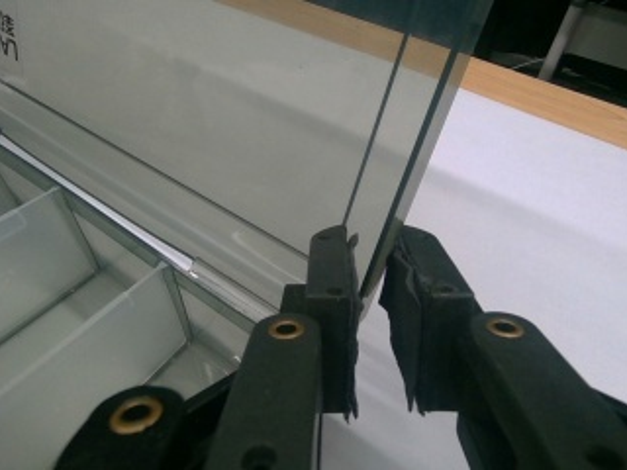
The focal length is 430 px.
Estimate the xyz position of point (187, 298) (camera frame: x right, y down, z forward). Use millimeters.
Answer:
(-37, 19, 126)

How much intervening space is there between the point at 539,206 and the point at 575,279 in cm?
4.3

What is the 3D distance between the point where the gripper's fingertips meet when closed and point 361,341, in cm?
4.9

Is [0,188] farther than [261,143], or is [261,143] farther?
[0,188]

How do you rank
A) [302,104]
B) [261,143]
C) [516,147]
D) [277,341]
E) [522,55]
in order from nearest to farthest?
[277,341], [302,104], [261,143], [516,147], [522,55]

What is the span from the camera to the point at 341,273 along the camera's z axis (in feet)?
0.28

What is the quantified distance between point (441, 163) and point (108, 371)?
17.5cm

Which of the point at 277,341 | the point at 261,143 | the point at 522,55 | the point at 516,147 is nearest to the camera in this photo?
the point at 277,341

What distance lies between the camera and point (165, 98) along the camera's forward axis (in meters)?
0.15

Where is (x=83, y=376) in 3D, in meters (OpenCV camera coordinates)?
(-0.058, 0.036, 0.109)

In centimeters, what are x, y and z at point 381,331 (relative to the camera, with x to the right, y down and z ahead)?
(2.4, 3.5, 15.3)

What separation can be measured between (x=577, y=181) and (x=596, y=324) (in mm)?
89

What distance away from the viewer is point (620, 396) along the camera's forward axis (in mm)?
139

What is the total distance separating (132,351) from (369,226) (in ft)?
0.25

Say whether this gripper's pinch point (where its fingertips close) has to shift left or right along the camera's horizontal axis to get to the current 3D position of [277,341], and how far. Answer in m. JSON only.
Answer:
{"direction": "left", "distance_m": 0.020}

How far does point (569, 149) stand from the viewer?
0.23 m

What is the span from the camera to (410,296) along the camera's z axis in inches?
3.28

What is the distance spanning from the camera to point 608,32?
1224 mm

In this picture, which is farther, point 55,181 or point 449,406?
point 55,181

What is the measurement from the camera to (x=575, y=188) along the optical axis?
0.21m

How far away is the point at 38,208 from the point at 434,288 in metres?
0.12

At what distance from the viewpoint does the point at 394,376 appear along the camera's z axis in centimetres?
14.2

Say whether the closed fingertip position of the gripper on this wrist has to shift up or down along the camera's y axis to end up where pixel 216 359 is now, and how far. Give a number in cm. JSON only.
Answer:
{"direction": "down", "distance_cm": 3.4}

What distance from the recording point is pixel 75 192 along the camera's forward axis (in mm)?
132

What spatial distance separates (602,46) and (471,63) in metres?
1.27

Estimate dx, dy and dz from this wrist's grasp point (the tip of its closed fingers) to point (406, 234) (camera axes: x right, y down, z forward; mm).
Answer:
(9, -7, -8)
